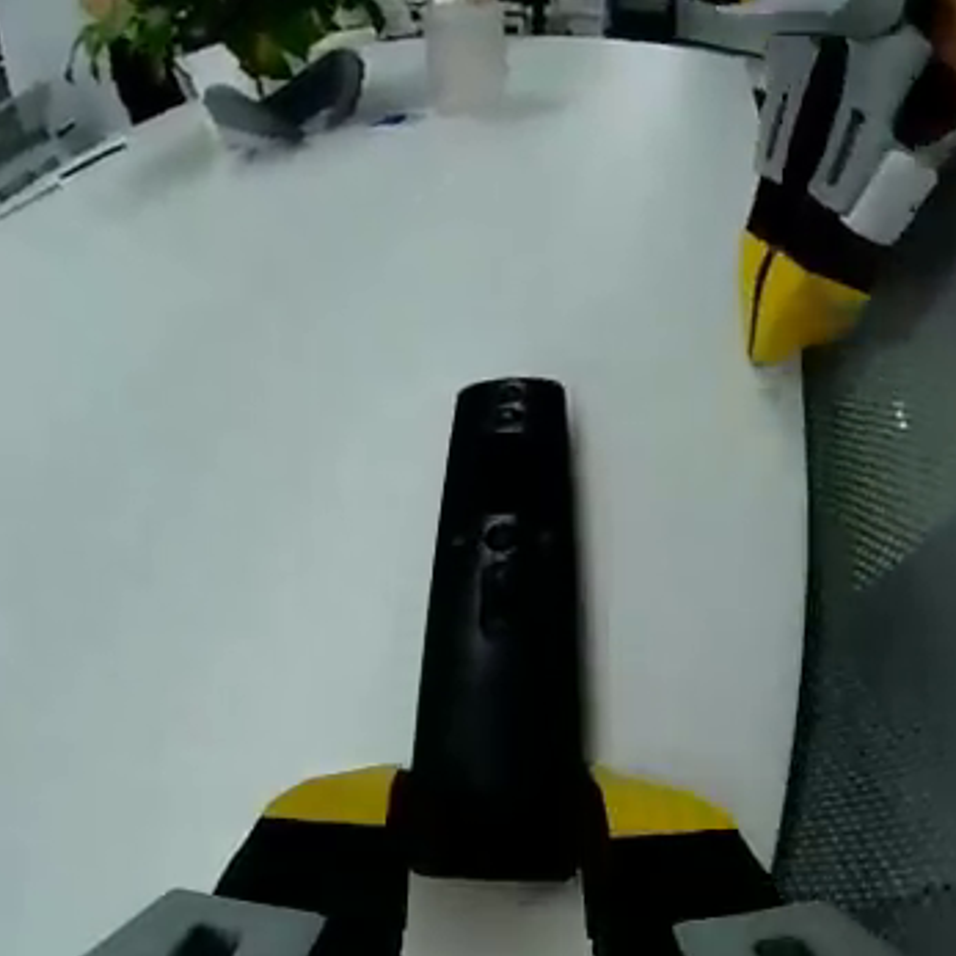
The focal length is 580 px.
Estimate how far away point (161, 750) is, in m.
0.127
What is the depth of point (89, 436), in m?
0.211
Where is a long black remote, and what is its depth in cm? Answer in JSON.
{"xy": [502, 778], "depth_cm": 10.4}
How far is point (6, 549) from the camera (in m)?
0.171
